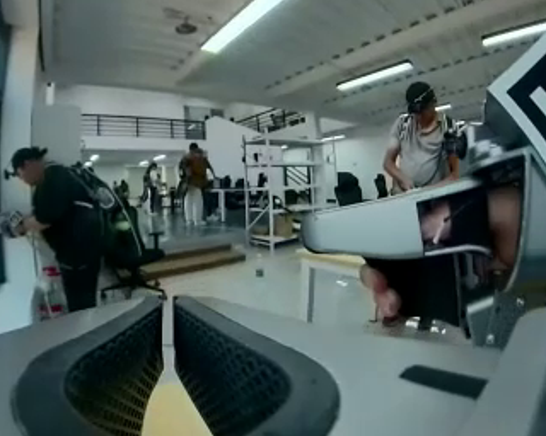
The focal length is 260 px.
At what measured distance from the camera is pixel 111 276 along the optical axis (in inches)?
91.23

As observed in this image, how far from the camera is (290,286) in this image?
2.838 meters

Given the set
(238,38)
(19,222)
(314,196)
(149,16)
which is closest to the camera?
(19,222)

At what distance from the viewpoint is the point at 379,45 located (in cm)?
319.9

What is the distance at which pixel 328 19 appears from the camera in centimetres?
253.4

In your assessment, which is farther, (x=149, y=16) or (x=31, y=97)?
(x=149, y=16)

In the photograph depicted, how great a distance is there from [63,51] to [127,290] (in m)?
2.935

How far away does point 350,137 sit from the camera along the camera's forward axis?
5914mm

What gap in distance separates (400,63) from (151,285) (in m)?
4.085

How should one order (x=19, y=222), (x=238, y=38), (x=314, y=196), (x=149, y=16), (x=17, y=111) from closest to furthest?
(x=19, y=222) → (x=17, y=111) → (x=149, y=16) → (x=238, y=38) → (x=314, y=196)

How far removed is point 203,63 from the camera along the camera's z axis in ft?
9.568

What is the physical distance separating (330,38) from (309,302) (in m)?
3.143

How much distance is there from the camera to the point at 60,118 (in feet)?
4.810

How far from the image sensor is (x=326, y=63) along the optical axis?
3710mm

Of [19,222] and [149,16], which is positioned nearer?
[19,222]

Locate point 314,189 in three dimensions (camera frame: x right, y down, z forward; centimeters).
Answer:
(84.4, -54.9, 542.6)

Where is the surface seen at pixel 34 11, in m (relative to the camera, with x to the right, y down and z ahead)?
(-1.664, -1.589, 0.980)

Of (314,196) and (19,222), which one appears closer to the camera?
(19,222)

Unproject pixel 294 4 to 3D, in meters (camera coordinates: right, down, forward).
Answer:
(0.385, -2.093, 2.184)

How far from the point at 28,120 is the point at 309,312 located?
2362 millimetres

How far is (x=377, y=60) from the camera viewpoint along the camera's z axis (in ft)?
12.068

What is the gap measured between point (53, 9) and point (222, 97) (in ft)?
9.606

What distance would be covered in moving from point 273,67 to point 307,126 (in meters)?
1.860
